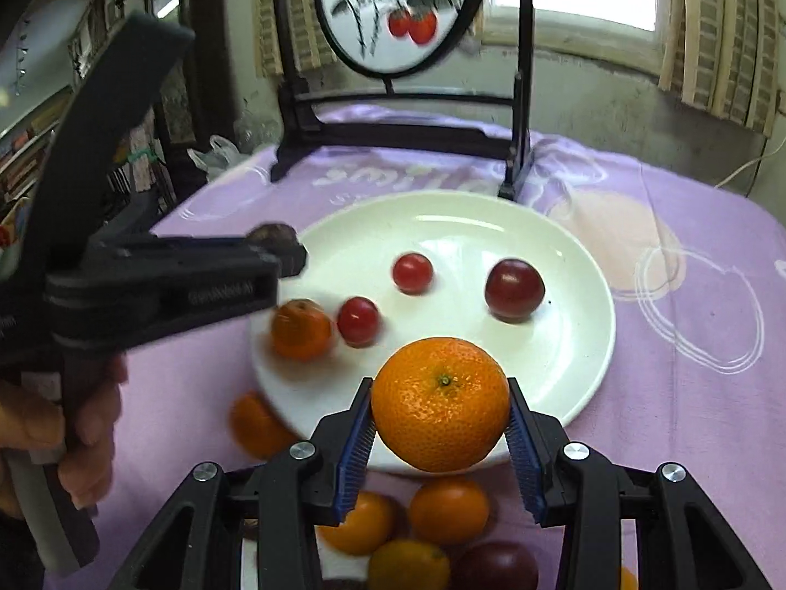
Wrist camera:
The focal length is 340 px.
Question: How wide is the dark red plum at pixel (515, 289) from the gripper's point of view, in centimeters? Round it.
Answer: roughly 4 cm

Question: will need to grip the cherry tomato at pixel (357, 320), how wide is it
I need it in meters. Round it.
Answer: roughly 0.03 m

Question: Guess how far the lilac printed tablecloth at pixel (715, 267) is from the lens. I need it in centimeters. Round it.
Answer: roughly 26 cm

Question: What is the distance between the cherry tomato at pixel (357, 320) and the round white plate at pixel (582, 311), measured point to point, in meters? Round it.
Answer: roughly 0.15 m

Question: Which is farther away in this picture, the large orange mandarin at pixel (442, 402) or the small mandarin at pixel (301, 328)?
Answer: the small mandarin

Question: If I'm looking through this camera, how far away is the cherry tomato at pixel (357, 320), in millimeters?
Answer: roughly 210 mm

